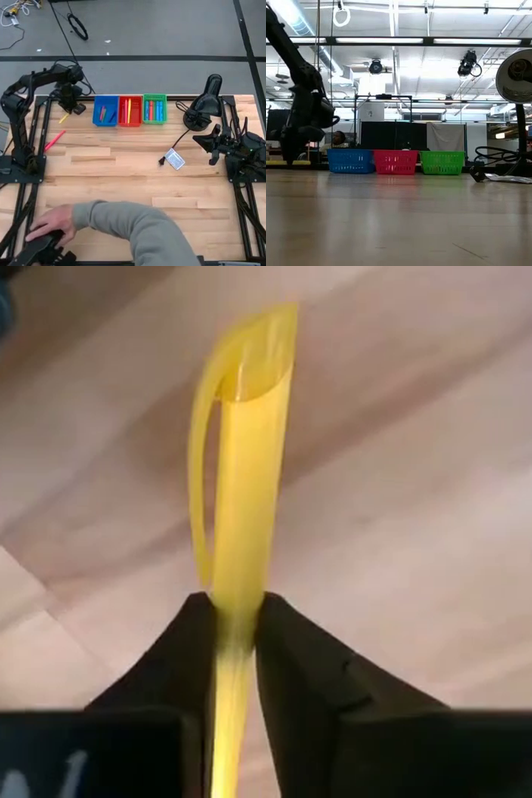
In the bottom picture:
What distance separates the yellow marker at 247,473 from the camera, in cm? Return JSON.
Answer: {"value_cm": 9.0}
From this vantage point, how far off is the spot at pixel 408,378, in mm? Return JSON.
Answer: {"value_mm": 104}
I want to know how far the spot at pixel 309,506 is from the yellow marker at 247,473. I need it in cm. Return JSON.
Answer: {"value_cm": 3.0}
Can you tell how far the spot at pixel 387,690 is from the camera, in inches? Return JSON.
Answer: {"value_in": 2.6}
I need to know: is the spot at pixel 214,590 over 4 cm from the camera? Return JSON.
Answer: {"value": true}
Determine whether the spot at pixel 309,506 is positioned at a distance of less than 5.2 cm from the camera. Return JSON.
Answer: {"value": false}
